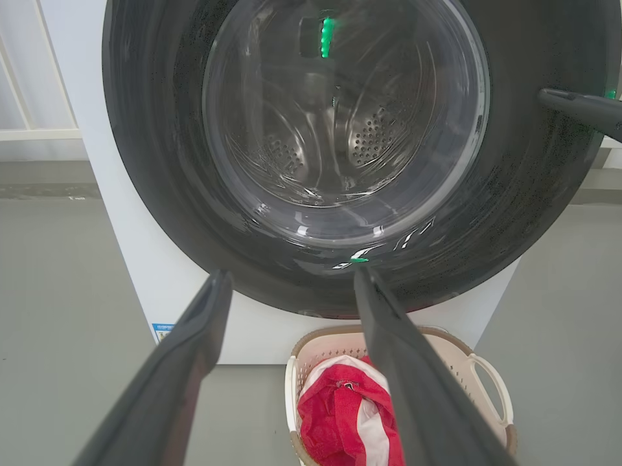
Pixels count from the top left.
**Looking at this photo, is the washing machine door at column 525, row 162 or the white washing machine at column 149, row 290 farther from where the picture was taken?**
the white washing machine

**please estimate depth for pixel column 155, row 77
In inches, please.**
approx. 12.9 in

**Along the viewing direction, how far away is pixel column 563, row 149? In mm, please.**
approx. 349 mm

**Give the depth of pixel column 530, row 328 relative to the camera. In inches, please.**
approx. 30.1 in

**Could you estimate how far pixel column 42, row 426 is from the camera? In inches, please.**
approx. 20.4 in

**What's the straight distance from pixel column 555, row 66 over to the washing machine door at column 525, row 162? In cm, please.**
approx. 9.8 cm

